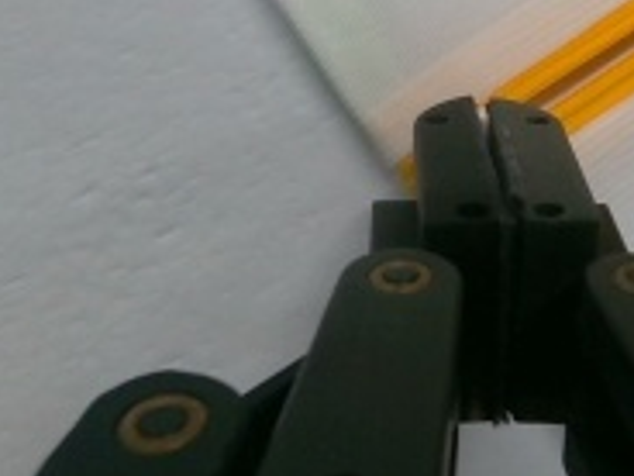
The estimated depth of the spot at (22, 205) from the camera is 4.2 inches.
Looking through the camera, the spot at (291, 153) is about 4.4 inches away.
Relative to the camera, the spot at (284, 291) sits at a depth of 4.3 inches.
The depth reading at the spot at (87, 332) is 4.2 inches.
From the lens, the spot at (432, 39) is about 4.5 inches away.
